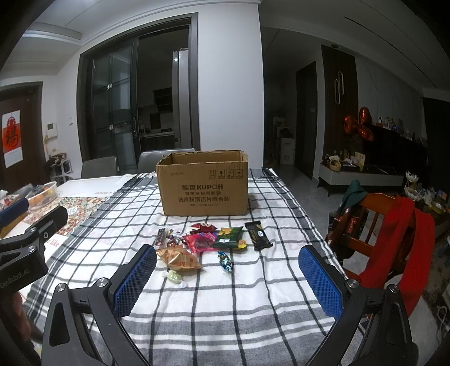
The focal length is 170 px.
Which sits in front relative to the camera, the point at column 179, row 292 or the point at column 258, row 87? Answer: The point at column 179, row 292.
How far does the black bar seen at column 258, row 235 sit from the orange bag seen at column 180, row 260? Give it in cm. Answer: ~18.1 centimeters.
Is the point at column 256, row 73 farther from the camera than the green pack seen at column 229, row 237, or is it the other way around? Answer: The point at column 256, row 73.
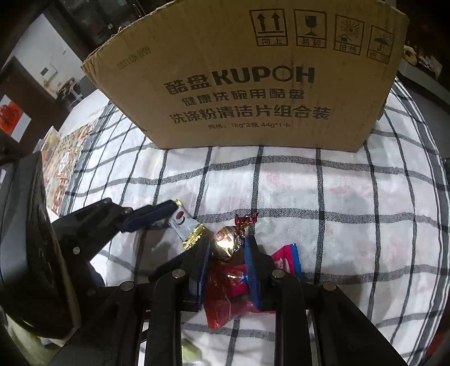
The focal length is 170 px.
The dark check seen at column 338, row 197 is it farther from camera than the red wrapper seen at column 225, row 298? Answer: Yes.
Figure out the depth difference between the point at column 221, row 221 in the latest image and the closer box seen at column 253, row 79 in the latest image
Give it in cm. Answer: ~6.3 centimeters.
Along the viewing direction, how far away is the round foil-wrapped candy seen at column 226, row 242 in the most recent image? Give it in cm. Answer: ~12.0 centimeters.
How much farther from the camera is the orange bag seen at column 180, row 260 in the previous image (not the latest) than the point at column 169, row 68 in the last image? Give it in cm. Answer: 19.1 centimeters.
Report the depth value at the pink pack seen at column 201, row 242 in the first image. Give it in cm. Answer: ~34.1 centimeters.
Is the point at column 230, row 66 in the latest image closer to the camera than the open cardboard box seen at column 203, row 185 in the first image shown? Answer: Yes.
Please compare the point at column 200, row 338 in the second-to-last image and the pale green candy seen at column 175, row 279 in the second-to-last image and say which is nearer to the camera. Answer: The point at column 200, row 338 in the second-to-last image.
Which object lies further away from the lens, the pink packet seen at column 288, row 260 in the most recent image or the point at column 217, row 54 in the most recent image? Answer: The pink packet seen at column 288, row 260 in the most recent image.
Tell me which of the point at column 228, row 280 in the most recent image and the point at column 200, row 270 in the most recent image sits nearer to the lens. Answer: The point at column 200, row 270 in the most recent image.
